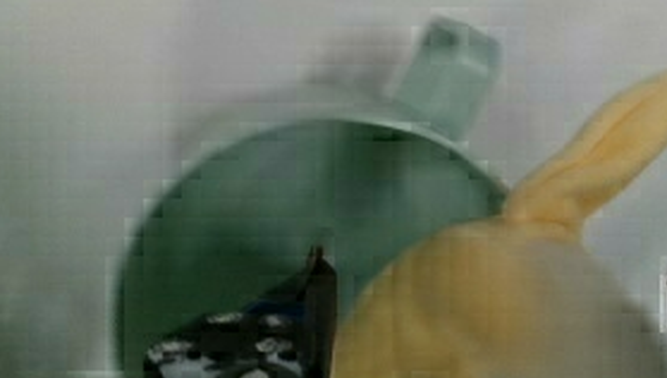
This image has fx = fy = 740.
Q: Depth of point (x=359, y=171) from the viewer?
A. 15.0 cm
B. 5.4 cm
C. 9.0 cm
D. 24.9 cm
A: D
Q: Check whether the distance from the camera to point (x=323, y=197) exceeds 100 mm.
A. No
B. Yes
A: B
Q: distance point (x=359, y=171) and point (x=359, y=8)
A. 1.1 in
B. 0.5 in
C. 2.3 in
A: C
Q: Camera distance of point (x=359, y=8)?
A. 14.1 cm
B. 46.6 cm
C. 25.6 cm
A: C
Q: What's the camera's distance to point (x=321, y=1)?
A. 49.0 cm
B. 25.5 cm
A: B
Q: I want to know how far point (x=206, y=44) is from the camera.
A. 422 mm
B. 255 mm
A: B
